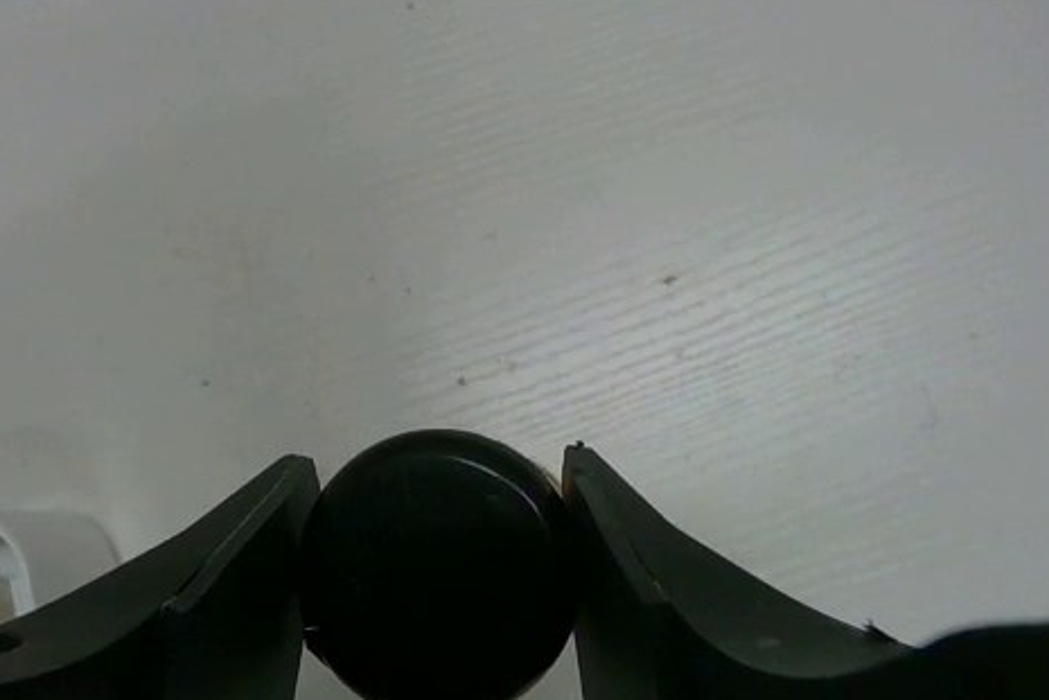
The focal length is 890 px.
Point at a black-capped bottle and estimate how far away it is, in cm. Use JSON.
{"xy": [432, 588], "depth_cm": 11.9}
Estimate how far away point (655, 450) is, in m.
0.23
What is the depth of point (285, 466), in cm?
13.9
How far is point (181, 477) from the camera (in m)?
0.24
